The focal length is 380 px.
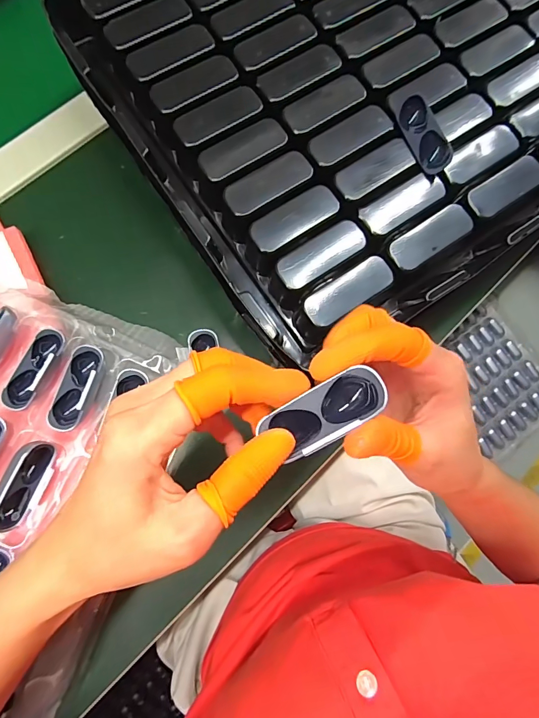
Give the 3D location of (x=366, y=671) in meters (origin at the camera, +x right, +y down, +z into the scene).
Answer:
(0.055, 0.176, 0.216)

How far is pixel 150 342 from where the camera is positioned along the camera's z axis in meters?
0.293

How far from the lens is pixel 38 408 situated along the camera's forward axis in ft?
0.850

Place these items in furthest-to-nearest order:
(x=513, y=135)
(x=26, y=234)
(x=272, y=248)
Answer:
1. (x=26, y=234)
2. (x=513, y=135)
3. (x=272, y=248)

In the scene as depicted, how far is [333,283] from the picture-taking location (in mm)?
258

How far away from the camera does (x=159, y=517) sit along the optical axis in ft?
0.478

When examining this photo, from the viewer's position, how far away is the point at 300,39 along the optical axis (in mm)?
287

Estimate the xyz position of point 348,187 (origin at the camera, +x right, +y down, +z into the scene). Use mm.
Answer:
(55, -119, 266)

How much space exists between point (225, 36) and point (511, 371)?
3.215 feet

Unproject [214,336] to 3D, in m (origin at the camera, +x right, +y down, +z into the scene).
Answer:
(-0.043, -0.018, 0.303)

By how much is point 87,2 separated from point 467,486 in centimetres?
41.0

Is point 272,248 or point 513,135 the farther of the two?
point 513,135

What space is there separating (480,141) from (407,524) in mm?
384

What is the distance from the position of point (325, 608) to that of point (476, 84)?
0.392m

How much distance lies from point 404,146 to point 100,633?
0.408 metres

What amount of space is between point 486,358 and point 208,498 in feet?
3.299

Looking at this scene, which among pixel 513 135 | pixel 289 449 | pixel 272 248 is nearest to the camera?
pixel 289 449

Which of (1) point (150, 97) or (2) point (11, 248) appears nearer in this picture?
(1) point (150, 97)

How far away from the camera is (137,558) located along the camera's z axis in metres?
0.145

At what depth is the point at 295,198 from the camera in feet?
0.863

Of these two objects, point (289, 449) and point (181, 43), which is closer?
point (289, 449)

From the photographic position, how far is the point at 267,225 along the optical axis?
257 mm

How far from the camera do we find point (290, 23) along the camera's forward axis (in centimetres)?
28.9
